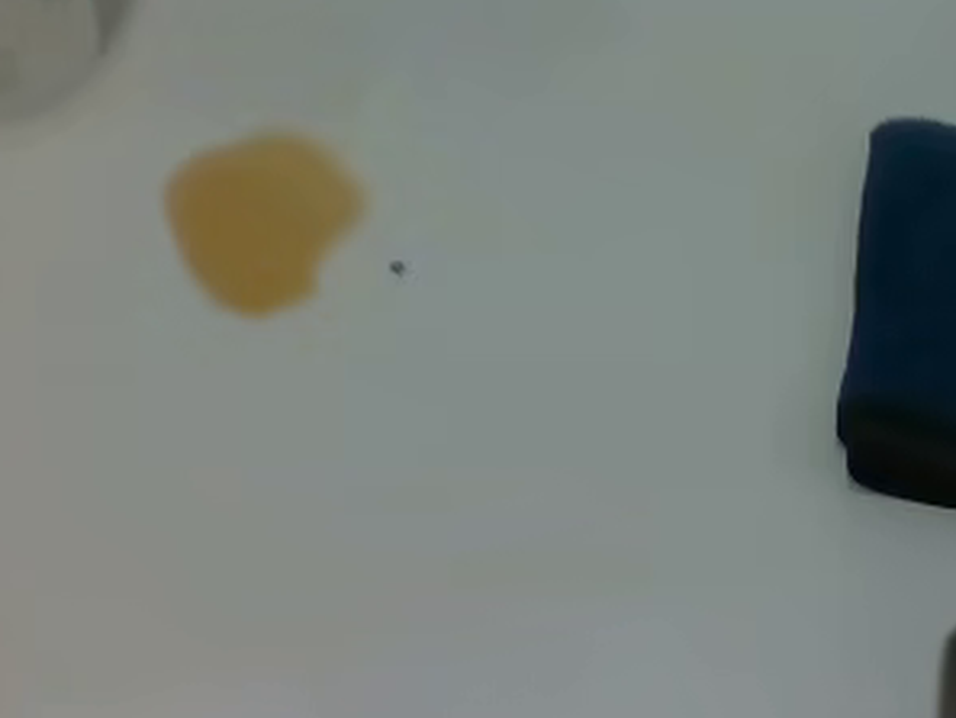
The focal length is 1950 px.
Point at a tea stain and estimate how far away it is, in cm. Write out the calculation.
Position in the image: (255, 207)
Endpoints: (197, 280), (324, 153)
Apparent size = sqrt((324 - 197)^2 + (280 - 153)^2) = 180 px
Physical size ≈ 5.6 cm
Distance from the camera = focal length * physical size / apparent size = 1950 * 5.6 / 180 = 60.7 cm
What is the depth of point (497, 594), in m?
0.523
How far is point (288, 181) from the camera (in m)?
0.602
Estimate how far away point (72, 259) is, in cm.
59.1
